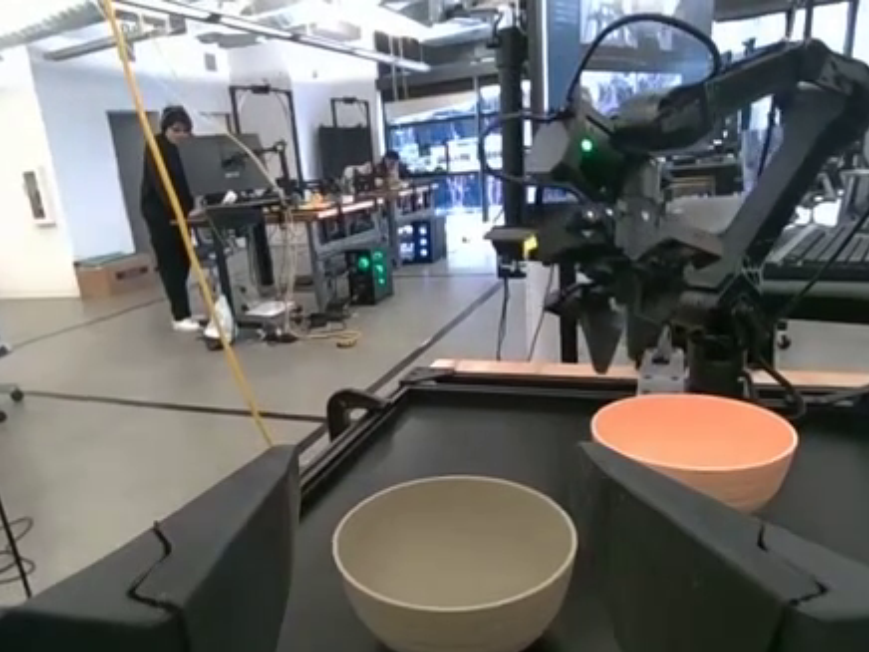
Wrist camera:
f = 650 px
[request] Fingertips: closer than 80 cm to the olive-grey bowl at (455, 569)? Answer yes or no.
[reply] yes
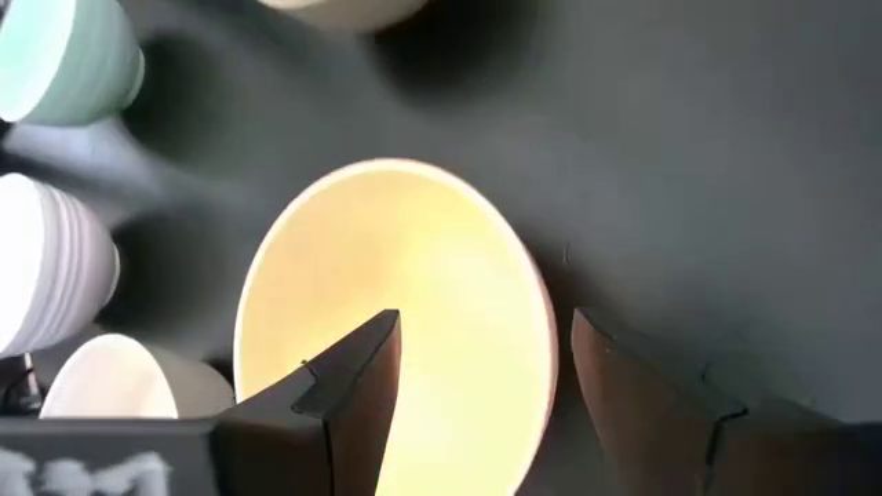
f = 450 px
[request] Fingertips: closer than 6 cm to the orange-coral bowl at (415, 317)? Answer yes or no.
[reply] no
